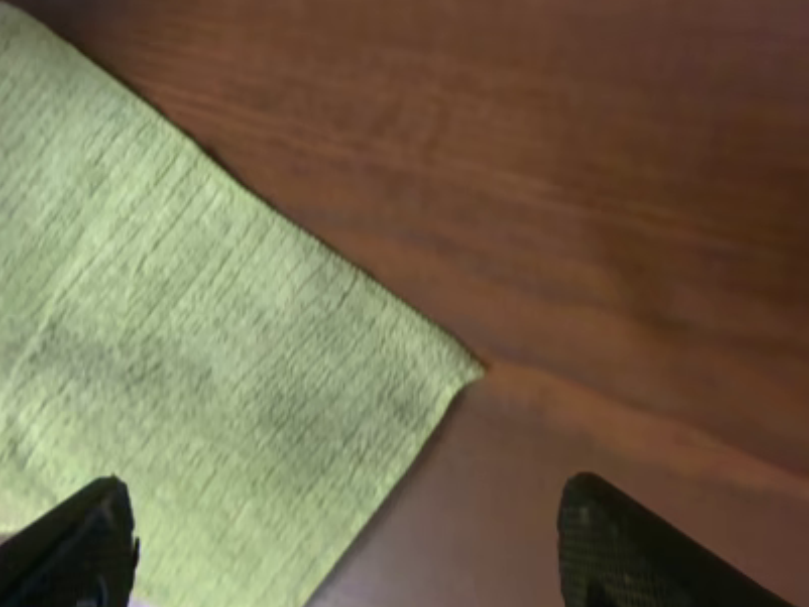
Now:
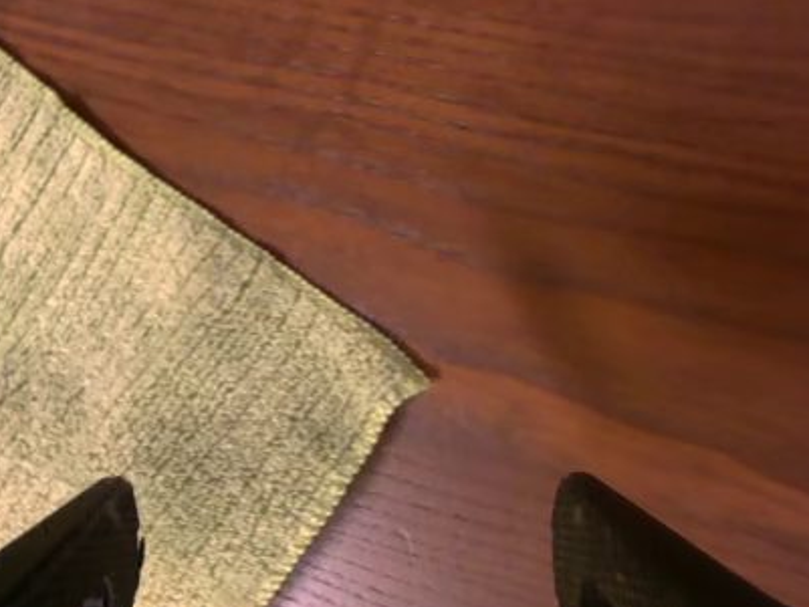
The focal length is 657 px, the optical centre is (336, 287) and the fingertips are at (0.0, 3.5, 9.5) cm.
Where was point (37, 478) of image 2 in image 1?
[177, 435]
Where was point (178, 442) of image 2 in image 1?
[292, 409]
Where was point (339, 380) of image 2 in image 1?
[416, 368]
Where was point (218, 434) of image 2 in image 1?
[323, 405]
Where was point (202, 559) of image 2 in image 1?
[313, 495]
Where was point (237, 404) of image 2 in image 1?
[337, 383]
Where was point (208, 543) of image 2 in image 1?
[317, 483]
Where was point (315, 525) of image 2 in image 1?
[398, 473]
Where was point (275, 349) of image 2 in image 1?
[366, 344]
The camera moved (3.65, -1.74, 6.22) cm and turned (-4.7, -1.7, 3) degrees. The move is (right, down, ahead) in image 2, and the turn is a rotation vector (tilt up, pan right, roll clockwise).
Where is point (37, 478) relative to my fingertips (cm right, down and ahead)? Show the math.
Match in image 1: (177, 435)
Lens distortion: small
Without the rotation = (177, 435) rotated by (4.7, 1.7, -3) degrees = (206, 386)
Shift in x = 206 - 37 = 169 px
Pixels from centre = 206 - 336 = -130 px
Depth = (focal length × move right - pixels from centre × move ahead) / shift = (657 × 3.65 - (-130) × 6.22) / 169 = (2398.05 - (-808.6)) / 169 = 3206.65 / 169 = 19.0 cm
Right of the camera = (x - centre x) × depth / focal length = (37 - 336) × 19.0 / 657 = -8.6 cm
Down from the camera = (y - centre y) × depth / focal length = (478 - 287) × 19.0 / 657 = 5.5 cm
Offset = (right, down, depth) - fingertips = (-8.6, 5.5, 19.0) - (0.0, 3.5, 9.5) = (-8.6, 2.0, 9.5) cm
Would closing now pinch that exact spot? no
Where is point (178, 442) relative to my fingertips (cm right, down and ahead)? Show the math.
Match in image 1: (292, 409)
Lens distortion: small
Without the rotation = (292, 409) rotated by (4.7, 1.7, -3) degrees = (317, 355)
Shift in x = 317 - 178 = 139 px
Pixels from centre = 317 - 336 = -19 px
Depth = (focal length × move right - pixels from centre × move ahead) / shift = (657 × 3.65 - (-19) × 6.22) / 139 = (2398.05 - (-118.18)) / 139 = 2516.23 / 139 = 18.1 cm
Right of the camera = (x - centre x) × depth / focal length = (178 - 336) × 18.1 / 657 = -4.4 cm
Down from the camera = (y - centre y) × depth / focal length = (442 - 287) × 18.1 / 657 = 4.3 cm
Offset = (right, down, depth) - fingertips = (-4.4, 4.3, 18.1) - (0.0, 3.5, 9.5) = (-4.4, 0.8, 8.6) cm
Would closing now pinch that exact spot? no
